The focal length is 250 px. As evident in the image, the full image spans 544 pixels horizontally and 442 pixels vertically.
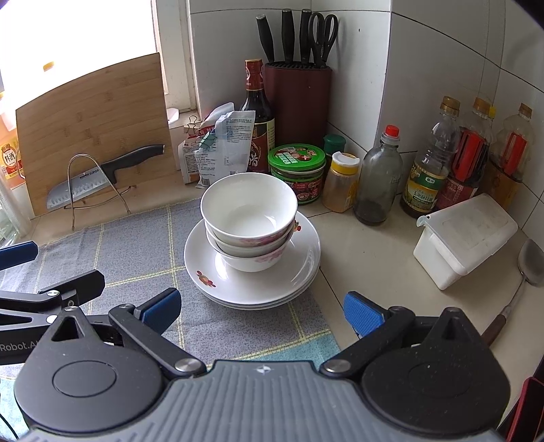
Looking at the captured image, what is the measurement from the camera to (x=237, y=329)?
290 millimetres

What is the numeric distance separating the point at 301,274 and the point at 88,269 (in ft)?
1.148

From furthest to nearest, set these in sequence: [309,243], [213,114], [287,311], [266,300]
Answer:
[213,114] > [309,243] > [287,311] > [266,300]

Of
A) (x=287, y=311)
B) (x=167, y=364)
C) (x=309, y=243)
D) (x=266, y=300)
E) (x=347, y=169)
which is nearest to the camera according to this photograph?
(x=167, y=364)

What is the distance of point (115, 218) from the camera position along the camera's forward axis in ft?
1.452

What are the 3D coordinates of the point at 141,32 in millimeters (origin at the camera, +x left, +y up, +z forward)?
(308, 510, 435)

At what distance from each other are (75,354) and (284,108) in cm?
46.9

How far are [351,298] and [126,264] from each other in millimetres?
360

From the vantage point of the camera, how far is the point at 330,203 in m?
0.434

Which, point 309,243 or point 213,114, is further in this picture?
point 213,114

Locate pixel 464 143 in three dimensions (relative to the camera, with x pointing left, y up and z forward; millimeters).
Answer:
(-340, 150, 305)

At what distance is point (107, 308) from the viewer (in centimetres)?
30.5

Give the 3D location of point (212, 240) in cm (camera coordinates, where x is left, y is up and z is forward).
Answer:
(5.8, -0.9, 28.6)

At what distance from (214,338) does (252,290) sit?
0.076 meters

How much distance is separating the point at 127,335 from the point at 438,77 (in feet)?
1.603

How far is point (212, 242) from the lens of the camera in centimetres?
28.8

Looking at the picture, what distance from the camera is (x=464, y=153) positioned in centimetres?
31.4

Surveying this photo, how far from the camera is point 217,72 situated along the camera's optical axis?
43.1 centimetres

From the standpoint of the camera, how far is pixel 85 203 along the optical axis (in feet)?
1.607

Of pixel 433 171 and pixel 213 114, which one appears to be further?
pixel 213 114

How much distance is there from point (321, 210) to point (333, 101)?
0.221 m

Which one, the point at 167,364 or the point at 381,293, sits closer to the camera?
the point at 167,364

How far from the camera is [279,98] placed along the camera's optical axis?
41.2 cm
